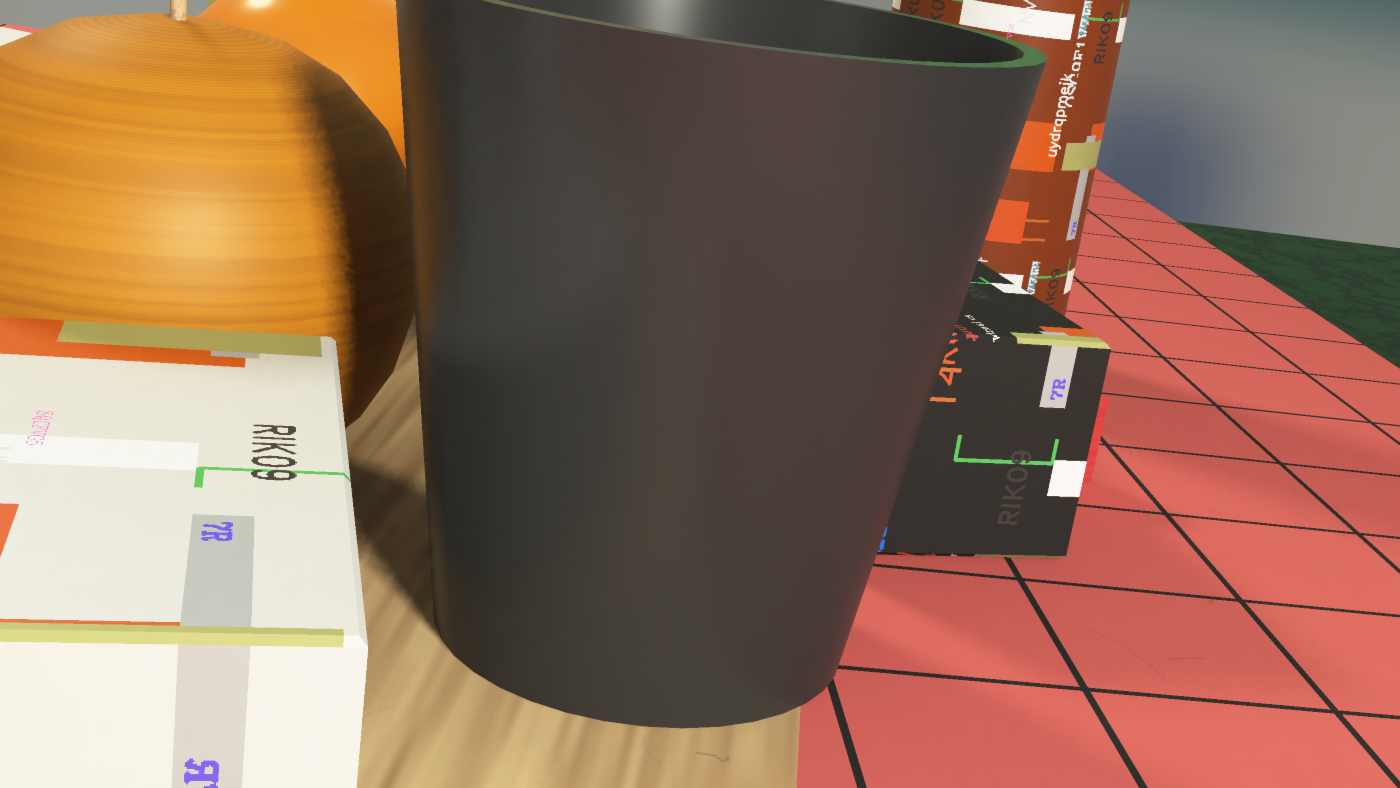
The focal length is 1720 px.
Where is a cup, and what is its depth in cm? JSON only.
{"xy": [683, 326], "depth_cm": 20.0}
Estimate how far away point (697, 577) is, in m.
0.216
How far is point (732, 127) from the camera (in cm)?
19.0
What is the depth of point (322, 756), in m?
0.159
